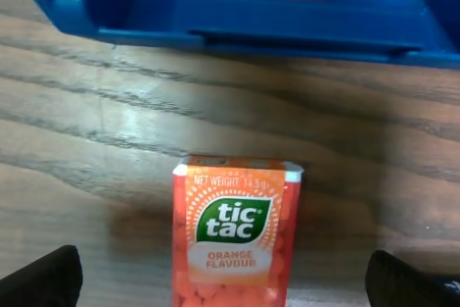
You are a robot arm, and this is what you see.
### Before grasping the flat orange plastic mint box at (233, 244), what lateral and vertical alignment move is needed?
4 millimeters right, 7 millimeters up.

